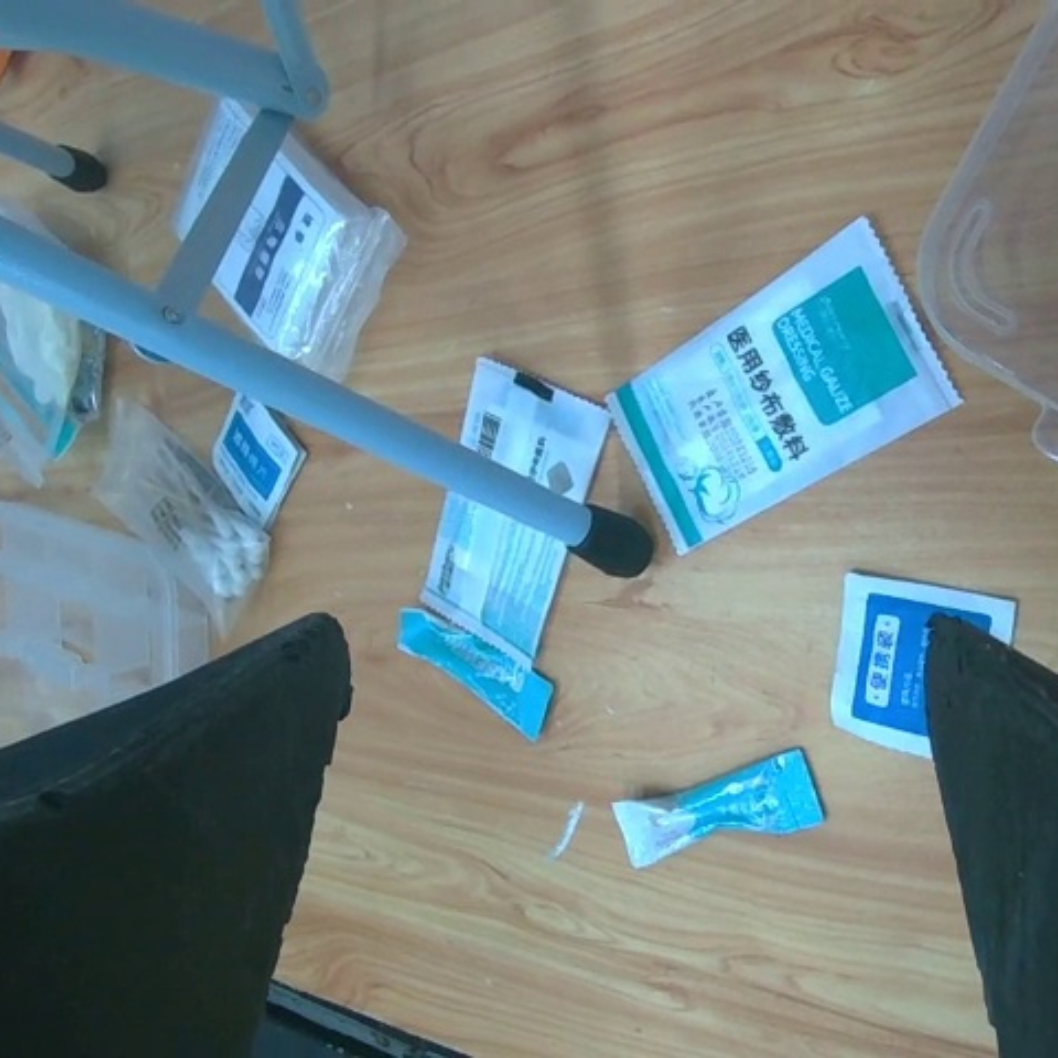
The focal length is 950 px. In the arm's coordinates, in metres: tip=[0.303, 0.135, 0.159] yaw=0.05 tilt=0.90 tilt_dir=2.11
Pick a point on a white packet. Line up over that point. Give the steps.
White packet: pixel (805, 380)
Spot straight below the gripper: (907, 535)
Gap right in the image ~ -0.030 m
Gap up in the image ~ 0.046 m
Image right, in the arm's axes = (cos(yaw), sin(yaw)) = (cos(0.05), sin(0.05)) = (0.999, 0.050)
Image up, in the arm's axes = (-sin(yaw), cos(yaw)) = (-0.050, 0.999)
Move = gap right * image right + gap up * image up = -0.030 * (0.999, 0.050) + 0.046 * (-0.050, 0.999) = (-0.032, 0.044) m
Target = tip + move = (0.303, 0.135) + (-0.032, 0.044) = (0.271, 0.179) m
Length of the move = sqrt((-0.032)**2 + 0.044**2) = 0.054 m
Lined up already (within 0.02 m)? 0.054 >= 0.02, so no
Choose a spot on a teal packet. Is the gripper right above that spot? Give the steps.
Teal packet: pixel (759, 799)
Spot straight below the gripper: (907, 535)
Gap right in the image ~ -0.045 m
Gap up in the image ~ -0.088 m
Image right, in the arm's axes = (cos(yaw), sin(yaw)) = (cos(0.05), sin(0.05)) = (0.999, 0.050)
Image up, in the arm's axes = (-sin(yaw), cos(yaw)) = (-0.050, 0.999)
Move = gap right * image right + gap up * image up = -0.045 * (0.999, 0.050) + (-0.088) * (-0.050, 0.999) = (-0.041, -0.090) m
Target = tip + move = (0.303, 0.135) + (-0.041, -0.090) = (0.262, 0.045) m
Length of the move = sqrt((-0.041)**2 + (-0.090)**2) = 0.099 m
Lined up (within 0.02 m)? 0.099 >= 0.02, so no
